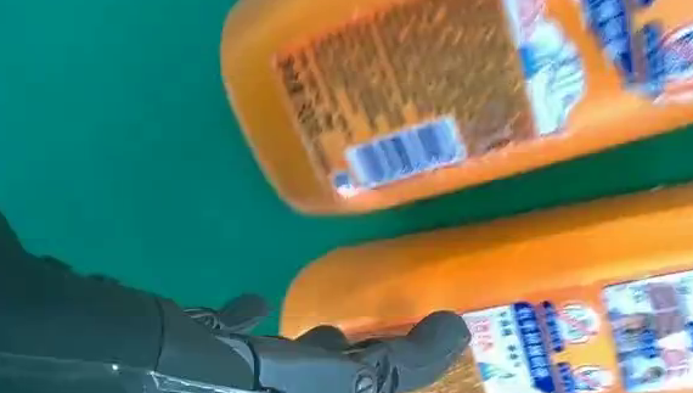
(1) Depth reading at the orange bottle located at (664, 323)? Write numbers in words.
Solution: Nineteen centimetres
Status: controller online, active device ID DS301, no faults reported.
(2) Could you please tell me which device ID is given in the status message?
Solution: The active device ID is DS301.
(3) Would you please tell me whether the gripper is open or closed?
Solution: It appears to be open.
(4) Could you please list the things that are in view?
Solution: There are two orange bottle-like containers with printed labels, a green surface and a dark robotic hand.
(5) Between the spot at (52, 192) and the spot at (563, 288), which is further from where the shot was taken?
Solution: The spot at (52, 192)
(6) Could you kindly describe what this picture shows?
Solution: A dark robotic hand reaches in from the lower left towards two orange, bottle-like containers with printed labels on a green surface.
